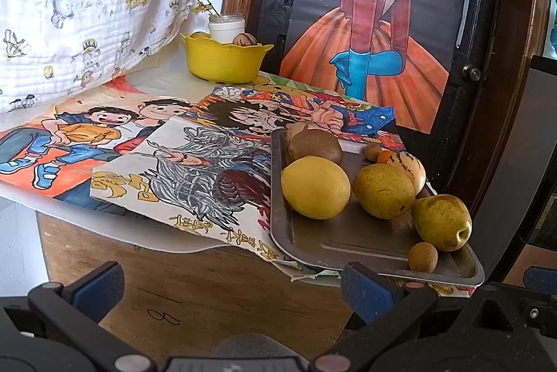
Q1. Would shifting the smooth round yellow fruit seen at [315, 185] to the left, in the camera's view, reduce its clearance from the striped pale melon?
A1. no

Q2. Seen from the camera, does reaching the smooth round yellow fruit seen at [315, 185] from its left put the hand between the striped pale melon and the smooth round yellow fruit seen at [315, 185]?
A2. no

